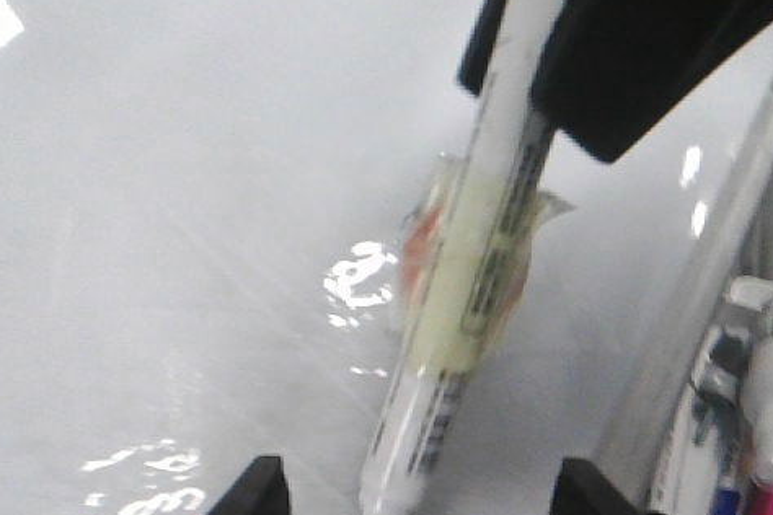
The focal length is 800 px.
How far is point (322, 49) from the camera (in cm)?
27.5
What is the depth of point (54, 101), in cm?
21.8
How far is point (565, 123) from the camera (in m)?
0.144
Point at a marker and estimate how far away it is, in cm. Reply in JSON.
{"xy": [488, 215], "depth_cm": 15.5}
